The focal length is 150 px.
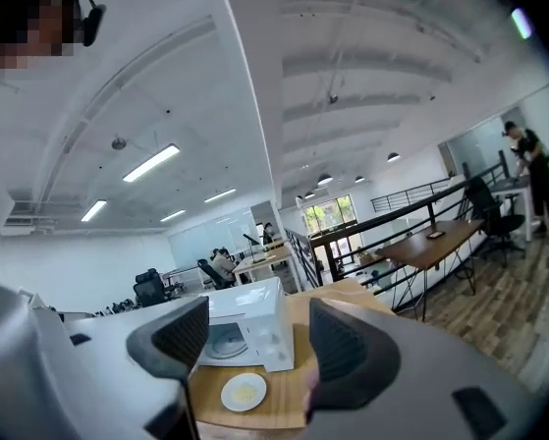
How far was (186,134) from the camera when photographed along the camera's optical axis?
2557mm

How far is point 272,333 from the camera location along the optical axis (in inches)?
14.37

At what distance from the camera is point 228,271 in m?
2.82

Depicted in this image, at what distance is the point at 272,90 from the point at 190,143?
9.523ft

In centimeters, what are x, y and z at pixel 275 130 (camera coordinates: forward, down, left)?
(136.6, -89.2, -2.2)

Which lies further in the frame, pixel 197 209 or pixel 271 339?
pixel 197 209

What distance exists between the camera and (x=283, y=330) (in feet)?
1.26

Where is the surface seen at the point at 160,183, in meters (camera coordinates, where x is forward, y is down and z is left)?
(3.696, -1.165, 3.396)

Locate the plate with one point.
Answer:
(243, 392)

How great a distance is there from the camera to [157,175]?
10.859ft

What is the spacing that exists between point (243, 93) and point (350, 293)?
312.8 cm

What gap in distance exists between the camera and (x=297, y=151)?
4.74 metres

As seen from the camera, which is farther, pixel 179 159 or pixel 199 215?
pixel 199 215

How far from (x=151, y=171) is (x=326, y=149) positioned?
18.071 ft

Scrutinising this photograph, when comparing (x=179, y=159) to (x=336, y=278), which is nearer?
(x=336, y=278)

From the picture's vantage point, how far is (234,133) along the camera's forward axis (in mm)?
3154

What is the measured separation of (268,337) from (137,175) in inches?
117.27

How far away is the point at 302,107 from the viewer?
296.3cm
